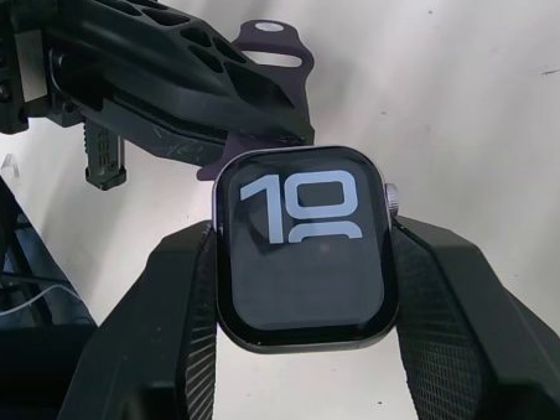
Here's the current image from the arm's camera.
Q: Tell me which of the spot at pixel (x=98, y=237) and the spot at pixel (x=518, y=42) sits nearer to the lens.
(1) the spot at pixel (x=518, y=42)
(2) the spot at pixel (x=98, y=237)
A: (1) the spot at pixel (x=518, y=42)
Q: Which of these two is further from the camera: the spot at pixel (x=497, y=109), the spot at pixel (x=280, y=120)?
(1) the spot at pixel (x=280, y=120)
(2) the spot at pixel (x=497, y=109)
A: (2) the spot at pixel (x=497, y=109)
Q: The spot at pixel (x=518, y=162) and the spot at pixel (x=98, y=237): distance?
(1) 24 centimeters
(2) 50 centimeters
A: (1) 24 centimeters
Q: So how far away from us is the spot at pixel (x=491, y=321) in this picture?
(1) 3 centimeters
(2) 4 centimeters
(3) 7 centimeters
(4) 10 centimeters
A: (3) 7 centimeters
Q: Where along the depth axis is the spot at pixel (x=156, y=341), counting from the camera?
(1) 3 centimeters
(2) 6 centimeters
A: (2) 6 centimeters
Q: What is the direct line distance between the spot at pixel (x=497, y=109) and the spot at pixel (x=280, y=120)?
(1) 16 centimeters
(2) 30 centimeters
(3) 8 centimeters
A: (3) 8 centimeters
